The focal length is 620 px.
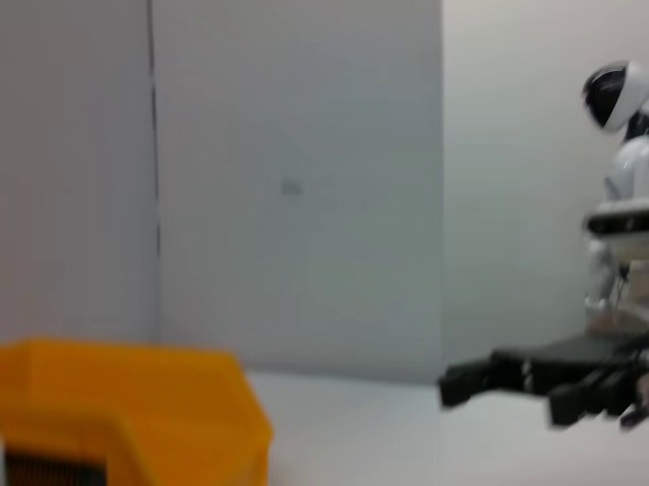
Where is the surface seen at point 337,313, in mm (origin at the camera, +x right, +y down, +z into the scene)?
(26, 90, 816)

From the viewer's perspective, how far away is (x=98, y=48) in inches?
29.22

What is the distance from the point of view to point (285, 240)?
2.713 feet

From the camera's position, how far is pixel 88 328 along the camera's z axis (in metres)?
0.704

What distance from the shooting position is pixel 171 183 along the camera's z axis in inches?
33.90

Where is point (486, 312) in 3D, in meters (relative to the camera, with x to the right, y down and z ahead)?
(0.405, 0.161, 1.486)

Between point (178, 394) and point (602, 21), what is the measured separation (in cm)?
136.7

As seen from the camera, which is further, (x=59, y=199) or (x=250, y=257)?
(x=250, y=257)

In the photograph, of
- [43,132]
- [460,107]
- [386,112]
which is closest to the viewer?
[43,132]

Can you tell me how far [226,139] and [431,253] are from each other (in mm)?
315

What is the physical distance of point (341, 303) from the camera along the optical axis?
81.4cm

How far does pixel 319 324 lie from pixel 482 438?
0.255 metres

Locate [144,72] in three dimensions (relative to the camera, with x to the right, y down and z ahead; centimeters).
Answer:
(-23.9, -24.0, 85.9)

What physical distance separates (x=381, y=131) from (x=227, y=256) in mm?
268

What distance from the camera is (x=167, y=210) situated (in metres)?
0.864

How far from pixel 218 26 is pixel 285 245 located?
310mm

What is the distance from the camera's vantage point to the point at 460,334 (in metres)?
1.499

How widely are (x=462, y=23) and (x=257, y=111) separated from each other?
32.86 inches

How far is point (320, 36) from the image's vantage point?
0.807 metres

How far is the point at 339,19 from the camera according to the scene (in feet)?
2.630

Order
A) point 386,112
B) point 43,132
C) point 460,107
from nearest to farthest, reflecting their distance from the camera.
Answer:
point 43,132, point 386,112, point 460,107

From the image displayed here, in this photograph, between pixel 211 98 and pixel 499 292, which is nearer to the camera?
pixel 211 98

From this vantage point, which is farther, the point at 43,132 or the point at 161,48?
the point at 161,48
